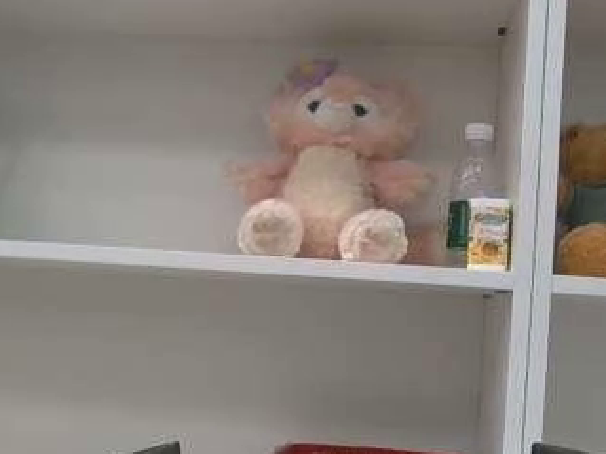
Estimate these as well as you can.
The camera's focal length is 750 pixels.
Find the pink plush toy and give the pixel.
(320, 164)
